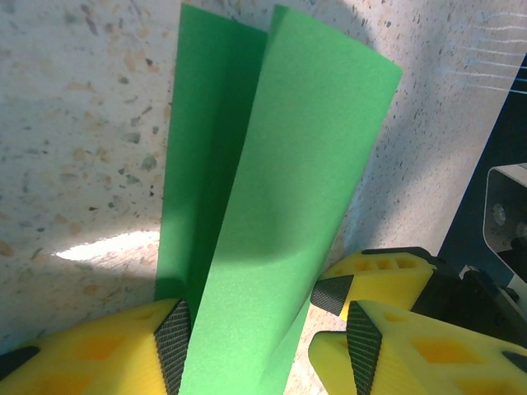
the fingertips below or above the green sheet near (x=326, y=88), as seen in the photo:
below
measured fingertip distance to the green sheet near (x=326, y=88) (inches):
2.8
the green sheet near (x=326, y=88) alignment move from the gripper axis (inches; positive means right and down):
0.7, -2.3
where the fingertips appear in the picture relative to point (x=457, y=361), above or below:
above
